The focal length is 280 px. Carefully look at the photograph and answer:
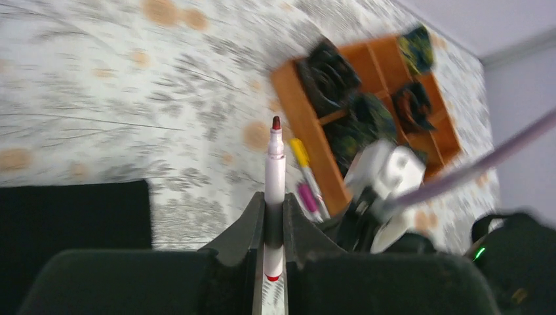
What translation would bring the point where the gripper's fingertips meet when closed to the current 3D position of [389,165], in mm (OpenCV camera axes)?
(75, -16, 36)

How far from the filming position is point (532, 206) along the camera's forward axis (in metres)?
0.722

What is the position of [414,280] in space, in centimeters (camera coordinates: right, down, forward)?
(1.5, 1.4, 3.1)

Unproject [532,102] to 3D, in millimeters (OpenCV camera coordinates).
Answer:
(680, -155, 748)

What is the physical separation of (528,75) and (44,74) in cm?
104.1

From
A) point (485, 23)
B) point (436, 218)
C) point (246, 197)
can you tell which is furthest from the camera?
point (485, 23)

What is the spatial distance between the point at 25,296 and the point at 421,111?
543 mm

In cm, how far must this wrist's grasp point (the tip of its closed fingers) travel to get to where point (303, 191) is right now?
23.3

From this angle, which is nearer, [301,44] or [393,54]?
[301,44]

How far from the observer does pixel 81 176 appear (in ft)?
0.835

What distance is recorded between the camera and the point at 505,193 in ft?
2.484

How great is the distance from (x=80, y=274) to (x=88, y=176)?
0.273 metres

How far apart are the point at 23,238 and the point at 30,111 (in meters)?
0.110

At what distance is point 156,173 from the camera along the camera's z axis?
0.951ft

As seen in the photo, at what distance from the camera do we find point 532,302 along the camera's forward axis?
0.470ft

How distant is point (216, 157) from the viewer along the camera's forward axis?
328 millimetres

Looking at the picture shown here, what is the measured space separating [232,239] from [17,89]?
278 millimetres

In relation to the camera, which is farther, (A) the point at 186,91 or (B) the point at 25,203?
(A) the point at 186,91

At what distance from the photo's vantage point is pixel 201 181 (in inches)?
12.35

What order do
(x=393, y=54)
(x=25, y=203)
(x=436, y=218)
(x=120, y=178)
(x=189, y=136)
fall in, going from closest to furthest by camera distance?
(x=25, y=203) → (x=120, y=178) → (x=189, y=136) → (x=393, y=54) → (x=436, y=218)

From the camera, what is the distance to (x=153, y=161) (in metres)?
0.290

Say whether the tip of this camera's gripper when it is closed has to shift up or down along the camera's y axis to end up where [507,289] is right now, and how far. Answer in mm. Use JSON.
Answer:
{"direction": "down", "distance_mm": 49}

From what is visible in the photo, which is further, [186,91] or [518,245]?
[186,91]

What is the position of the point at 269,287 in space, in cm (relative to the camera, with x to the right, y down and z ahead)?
(-1.2, 15.3, 33.6)

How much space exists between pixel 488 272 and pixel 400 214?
0.177 ft

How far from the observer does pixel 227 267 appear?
0.041 metres

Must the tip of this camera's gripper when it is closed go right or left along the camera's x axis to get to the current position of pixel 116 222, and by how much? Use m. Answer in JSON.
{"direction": "left", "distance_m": 0.137}
